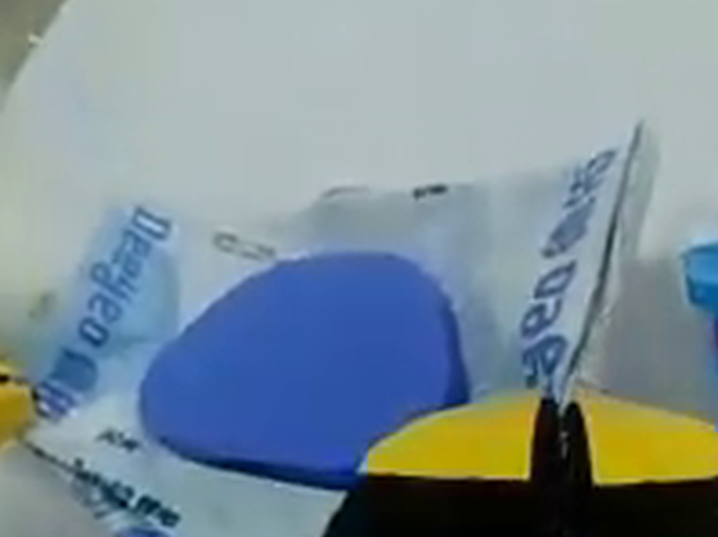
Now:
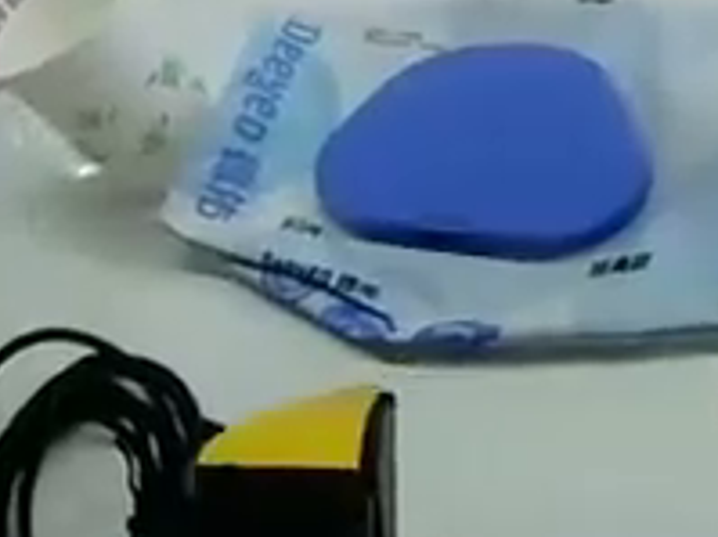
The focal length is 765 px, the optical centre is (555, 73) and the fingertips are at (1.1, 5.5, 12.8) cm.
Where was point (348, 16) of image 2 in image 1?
[200, 217]
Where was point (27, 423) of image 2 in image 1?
out of view
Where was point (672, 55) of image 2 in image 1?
[489, 249]
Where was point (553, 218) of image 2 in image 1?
[348, 441]
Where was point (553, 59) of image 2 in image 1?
[371, 263]
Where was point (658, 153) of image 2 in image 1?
[471, 368]
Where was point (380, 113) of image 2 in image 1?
[215, 331]
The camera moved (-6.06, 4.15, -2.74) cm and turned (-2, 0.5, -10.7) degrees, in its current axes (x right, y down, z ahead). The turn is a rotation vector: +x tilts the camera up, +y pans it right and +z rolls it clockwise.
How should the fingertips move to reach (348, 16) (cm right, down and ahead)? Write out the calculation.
Match in image 1: (200, 217)
Lens distortion: too large to triangulate
Estimated depth ≈ 29.4 cm
Right of the camera ≈ -8.2 cm
Down from the camera ≈ -2.3 cm
Offset = (right, down, depth) − fingertips = (-8.2, -2.3, 29.4) − (1.1, 5.5, 12.8) = (-9.3, -7.8, 16.6) cm
Between the fingers? no
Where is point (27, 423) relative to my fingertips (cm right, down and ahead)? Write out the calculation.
Match in image 1: out of view, so can't triangulate
Estimated depth ≈ 20.0 cm
Right of the camera ≈ -18.6 cm
Down from the camera ≈ 12.4 cm
Offset = (right, down, depth) − fingertips = (-18.6, 12.4, 20.0) − (1.1, 5.5, 12.8) = (-19.7, 6.9, 7.2) cm
Between the fingers? no
